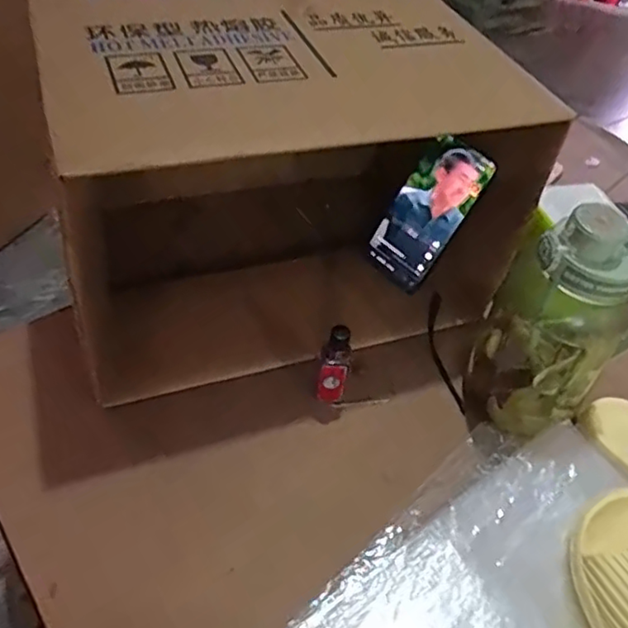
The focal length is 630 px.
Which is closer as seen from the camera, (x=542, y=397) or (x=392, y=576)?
(x=392, y=576)

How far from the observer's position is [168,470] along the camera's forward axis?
0.543 meters

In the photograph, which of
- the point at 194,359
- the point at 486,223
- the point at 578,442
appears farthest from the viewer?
the point at 194,359

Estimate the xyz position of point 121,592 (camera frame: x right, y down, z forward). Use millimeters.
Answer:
(-173, 249, 562)

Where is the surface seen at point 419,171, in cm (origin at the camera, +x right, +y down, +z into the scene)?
(10.4, -14.1, 61.8)

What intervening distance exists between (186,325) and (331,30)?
323 mm

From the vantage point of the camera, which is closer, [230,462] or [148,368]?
[230,462]

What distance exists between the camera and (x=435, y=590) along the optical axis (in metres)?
0.448

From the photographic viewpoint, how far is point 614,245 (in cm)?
45.8

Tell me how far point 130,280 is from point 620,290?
44.7 centimetres

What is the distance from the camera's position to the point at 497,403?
56.7cm

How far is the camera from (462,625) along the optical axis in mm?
435

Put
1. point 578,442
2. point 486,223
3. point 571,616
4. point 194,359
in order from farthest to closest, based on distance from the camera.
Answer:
point 194,359
point 486,223
point 578,442
point 571,616

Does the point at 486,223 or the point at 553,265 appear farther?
the point at 486,223

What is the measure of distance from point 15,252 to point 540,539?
175.9 centimetres

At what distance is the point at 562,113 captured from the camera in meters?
0.504

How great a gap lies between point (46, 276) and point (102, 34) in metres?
1.353

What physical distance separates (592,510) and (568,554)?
41mm

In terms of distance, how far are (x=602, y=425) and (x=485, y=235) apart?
0.206 m

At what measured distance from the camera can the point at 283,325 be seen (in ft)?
2.247

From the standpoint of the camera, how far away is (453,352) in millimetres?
630

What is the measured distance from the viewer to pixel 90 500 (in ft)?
1.700

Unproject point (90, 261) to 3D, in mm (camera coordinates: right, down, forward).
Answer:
(-208, -49, 584)
